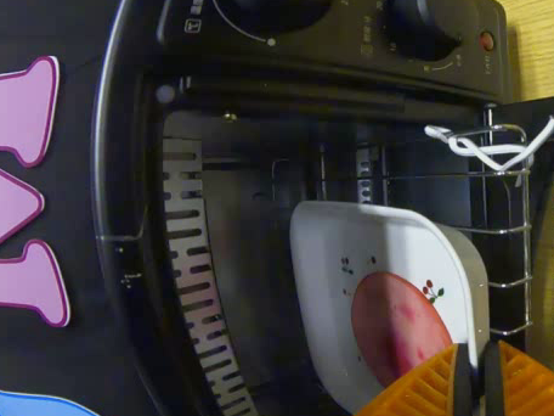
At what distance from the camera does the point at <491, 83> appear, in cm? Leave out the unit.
15.7
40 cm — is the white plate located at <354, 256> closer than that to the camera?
Yes.
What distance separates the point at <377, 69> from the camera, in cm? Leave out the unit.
13.0
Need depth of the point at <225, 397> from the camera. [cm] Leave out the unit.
19.4
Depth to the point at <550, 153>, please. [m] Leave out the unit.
0.131
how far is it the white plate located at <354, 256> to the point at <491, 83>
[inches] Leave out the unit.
4.8
